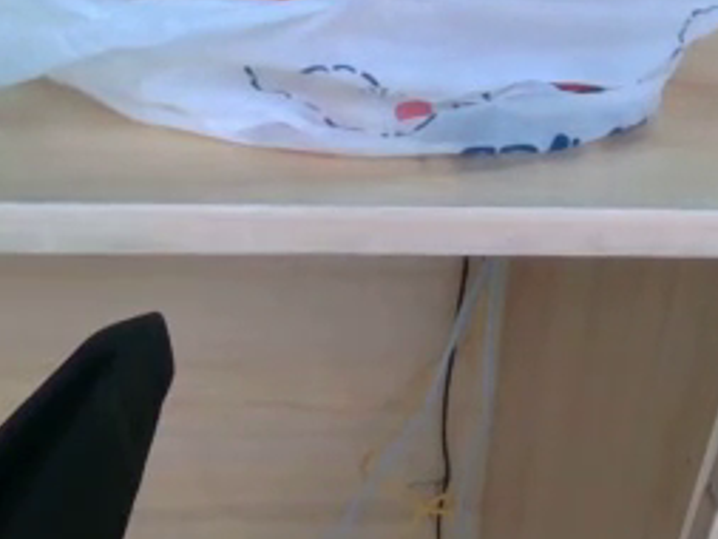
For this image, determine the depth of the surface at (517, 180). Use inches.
13.2 in
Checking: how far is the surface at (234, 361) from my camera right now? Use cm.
91.6 cm
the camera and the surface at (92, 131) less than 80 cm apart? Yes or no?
yes
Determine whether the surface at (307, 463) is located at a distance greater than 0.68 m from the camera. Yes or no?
yes
